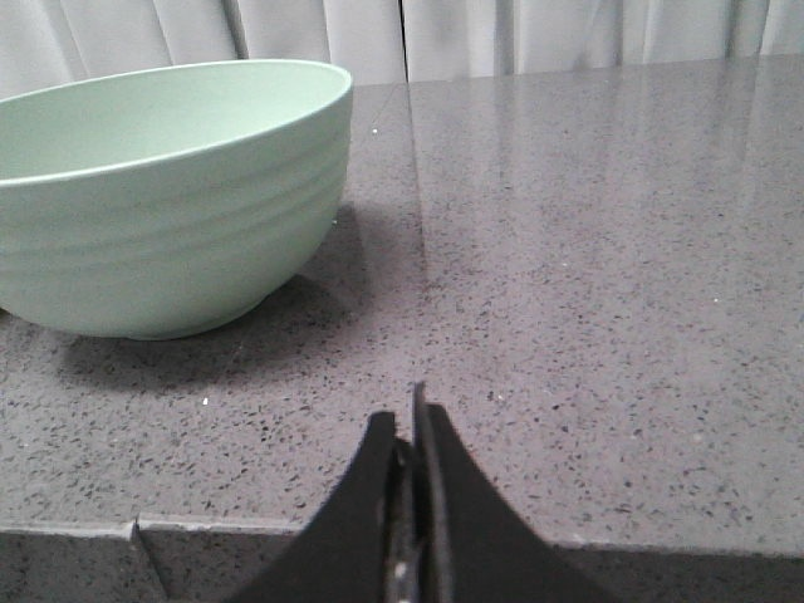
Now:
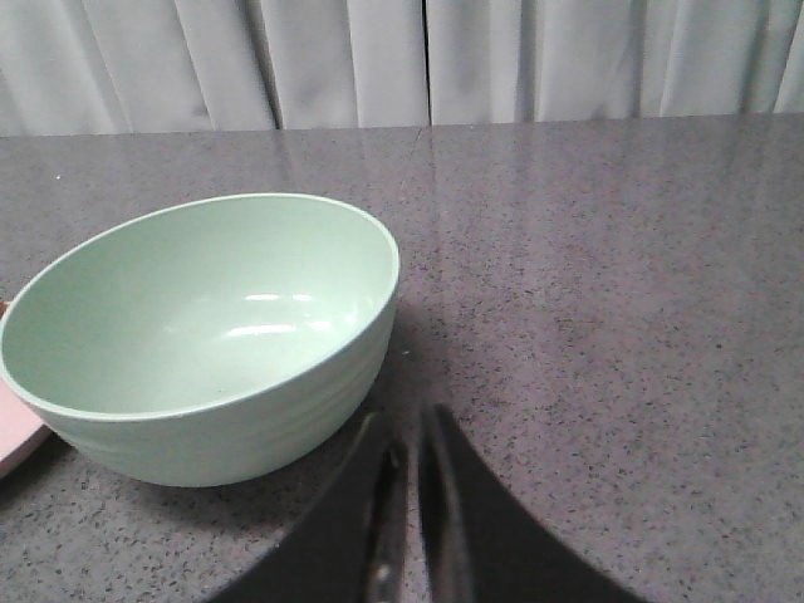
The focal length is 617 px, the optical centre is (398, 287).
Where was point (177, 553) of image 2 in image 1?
[86, 413]
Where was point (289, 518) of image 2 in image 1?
[225, 376]
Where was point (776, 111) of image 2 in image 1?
[762, 53]
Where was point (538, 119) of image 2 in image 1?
[518, 72]
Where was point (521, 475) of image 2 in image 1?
[500, 326]
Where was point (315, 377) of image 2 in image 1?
[242, 157]
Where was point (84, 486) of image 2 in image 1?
out of view
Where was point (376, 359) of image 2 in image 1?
[325, 185]
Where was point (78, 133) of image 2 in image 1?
hidden
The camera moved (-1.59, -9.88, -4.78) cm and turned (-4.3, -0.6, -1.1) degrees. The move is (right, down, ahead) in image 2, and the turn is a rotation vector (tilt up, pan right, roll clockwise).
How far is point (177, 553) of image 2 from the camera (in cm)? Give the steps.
Same point in image 1: (86, 413)
Lens distortion: small
With the camera's turn undone = (86, 413) rotated by (4.3, 0.6, 1.1) degrees = (96, 359)
Disparity in y = 359 - 553 = -194 px
Pixels from centre = 359 - 287 = 72 px
Depth = (focal length * move down - pixels from centre * move ahead) / disparity = (617 * (-9.88) - 72 * (-4.78)) / (-194) = (-6095.96 - (-344.16)) / (-194) = -5751.8 / (-194) = 29.6 cm
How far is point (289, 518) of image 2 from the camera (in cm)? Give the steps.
Same point in image 1: (225, 376)
Lens distortion: small
With the camera's turn undone = (225, 376) rotated by (4.3, 0.6, 1.1) degrees = (232, 326)
Disparity in y = 326 - 518 = -192 px
Pixels from centre = 326 - 287 = 39 px
Depth = (focal length * move down - pixels from centre * move ahead) / disparity = (617 * (-9.88) - 39 * (-4.78)) / (-192) = (-6095.96 - (-186.42)) / (-192) = -5909.54 / (-192) = 30.8 cm
